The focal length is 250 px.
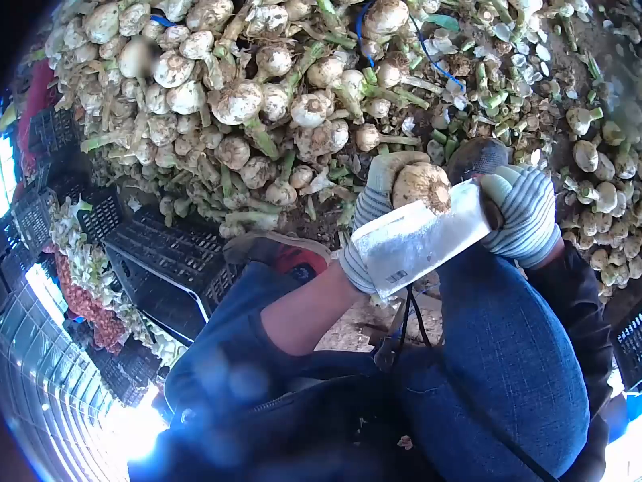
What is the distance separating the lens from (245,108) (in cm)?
24.9

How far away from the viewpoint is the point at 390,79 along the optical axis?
30.7 centimetres

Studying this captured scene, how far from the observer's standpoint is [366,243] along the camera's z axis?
0.161 m

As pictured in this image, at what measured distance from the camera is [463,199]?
0.596 ft

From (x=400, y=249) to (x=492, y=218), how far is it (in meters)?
0.105

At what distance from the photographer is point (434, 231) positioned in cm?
17.3

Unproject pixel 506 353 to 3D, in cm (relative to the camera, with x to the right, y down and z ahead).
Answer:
(14.0, 8.7, 13.5)

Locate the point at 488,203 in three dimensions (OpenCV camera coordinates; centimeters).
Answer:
(15.2, -3.6, 18.6)

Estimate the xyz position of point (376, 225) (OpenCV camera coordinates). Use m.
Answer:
(0.038, -0.010, 0.164)

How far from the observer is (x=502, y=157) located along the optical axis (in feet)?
0.946

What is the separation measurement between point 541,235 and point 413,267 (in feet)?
0.489

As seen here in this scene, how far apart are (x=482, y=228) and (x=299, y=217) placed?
448 millimetres

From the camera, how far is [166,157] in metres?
0.388

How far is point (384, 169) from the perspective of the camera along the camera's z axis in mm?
184

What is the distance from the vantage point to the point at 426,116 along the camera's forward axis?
14.00 inches
